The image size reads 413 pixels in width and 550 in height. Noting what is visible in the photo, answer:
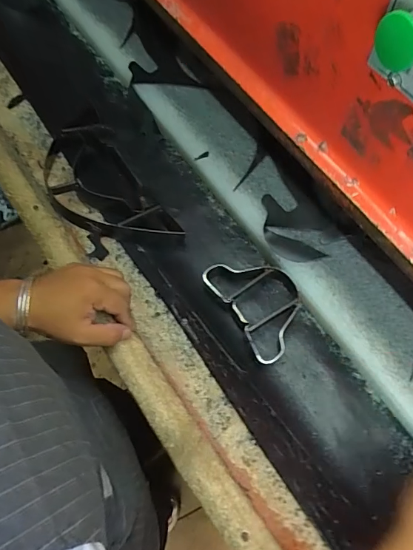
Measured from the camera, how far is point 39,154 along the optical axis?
0.579 meters

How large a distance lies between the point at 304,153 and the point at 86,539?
1.370 ft

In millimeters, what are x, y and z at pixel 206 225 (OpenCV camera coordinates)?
(0, -65, 562)

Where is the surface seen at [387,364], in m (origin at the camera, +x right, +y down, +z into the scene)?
(0.198, 0.098, 0.463)

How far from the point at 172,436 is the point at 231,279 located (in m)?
0.203

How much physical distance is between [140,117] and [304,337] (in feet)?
1.263

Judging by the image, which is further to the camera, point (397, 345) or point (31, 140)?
point (31, 140)

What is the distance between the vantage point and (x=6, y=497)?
8.81 inches

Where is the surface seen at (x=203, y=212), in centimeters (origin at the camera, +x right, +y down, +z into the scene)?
(-0.3, -8.4, 56.9)

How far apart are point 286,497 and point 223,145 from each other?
425 millimetres

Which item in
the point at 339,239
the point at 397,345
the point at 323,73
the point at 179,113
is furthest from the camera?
the point at 179,113

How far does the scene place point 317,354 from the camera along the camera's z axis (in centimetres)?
50.1

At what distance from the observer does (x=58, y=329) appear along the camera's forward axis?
421mm

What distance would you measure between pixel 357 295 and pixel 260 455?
0.689 ft

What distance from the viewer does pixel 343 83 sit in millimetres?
404

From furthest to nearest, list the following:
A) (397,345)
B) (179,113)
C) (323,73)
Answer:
(179,113), (397,345), (323,73)

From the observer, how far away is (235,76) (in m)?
0.513

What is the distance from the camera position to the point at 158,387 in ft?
1.473

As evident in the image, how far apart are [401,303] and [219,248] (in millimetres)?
228

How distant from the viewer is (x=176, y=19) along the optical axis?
0.546 m

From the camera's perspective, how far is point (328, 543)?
41.5 centimetres

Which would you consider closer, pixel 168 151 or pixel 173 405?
pixel 173 405
